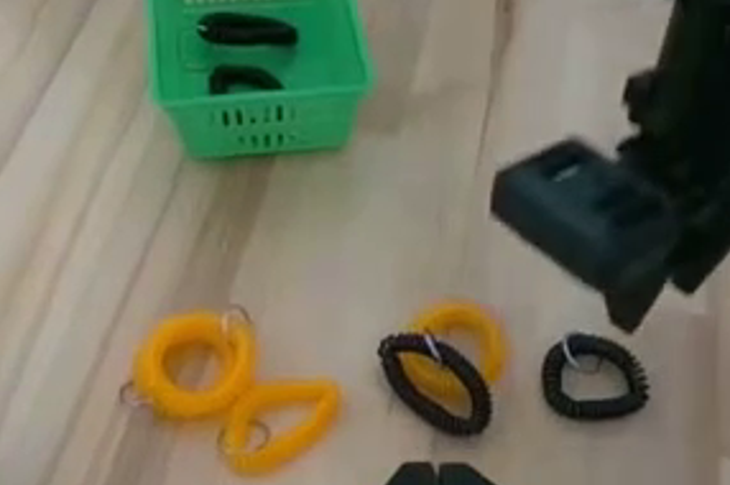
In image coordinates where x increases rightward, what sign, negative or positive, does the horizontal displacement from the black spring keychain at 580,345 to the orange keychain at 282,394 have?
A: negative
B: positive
A

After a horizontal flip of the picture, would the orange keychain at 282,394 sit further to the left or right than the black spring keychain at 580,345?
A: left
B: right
B

